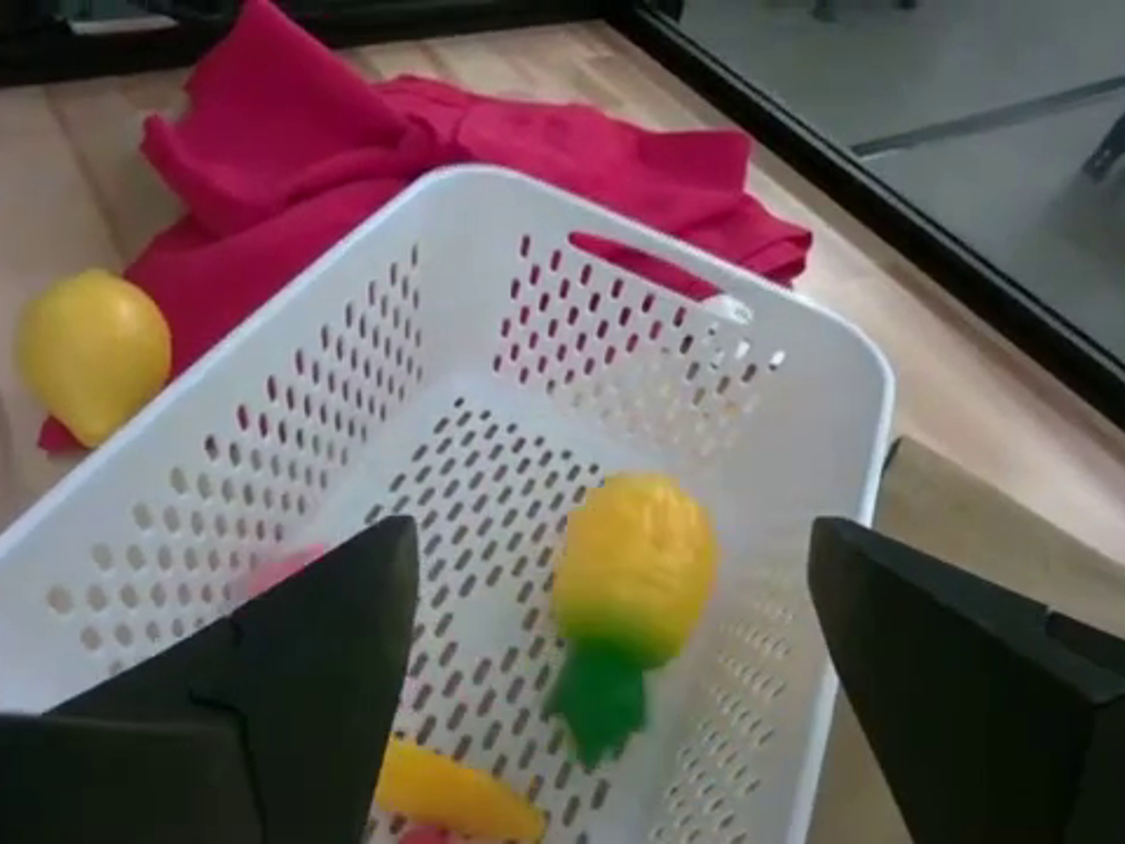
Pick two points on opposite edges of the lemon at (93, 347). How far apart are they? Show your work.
True size ≈ 4.5 cm
Endpoints: (36, 400), (149, 297)
Size in pixels = √((149 − 36)² + (400 − 297)²) = 153 px
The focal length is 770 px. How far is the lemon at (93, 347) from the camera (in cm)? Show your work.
Distance = focal length × true size / size in pixels = 770 × 4.5 / 153 = 22.6 cm
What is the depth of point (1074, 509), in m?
0.313
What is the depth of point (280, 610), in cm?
7.7
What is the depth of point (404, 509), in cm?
24.8
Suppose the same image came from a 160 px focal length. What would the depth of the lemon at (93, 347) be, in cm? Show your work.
Distance = focal length × true size / size in pixels = 160 × 4.5 / 153 = 4.7 cm
